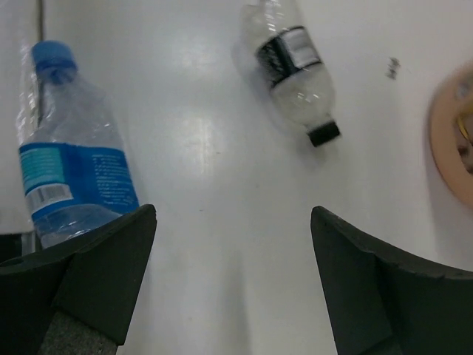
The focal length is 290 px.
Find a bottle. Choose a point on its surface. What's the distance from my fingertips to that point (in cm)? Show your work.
Where the fingertips would meet: at (231, 212), depth ≈ 14.9 cm
Bottle: at (275, 33), depth ≈ 26.7 cm
Ahead = object depth − fingertip depth = 26.7 − 14.9 = 11.8 cm
Right of the fingertips ≈ 3.6 cm
Down from the fingertips ≈ -15.0 cm
Distance = √(ahead² + right² + down²) = √(11.8² + 3.6² + (-15.0)²) = 19.4 cm
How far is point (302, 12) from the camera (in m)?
0.338
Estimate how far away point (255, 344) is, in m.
0.277
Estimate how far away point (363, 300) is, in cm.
8.4
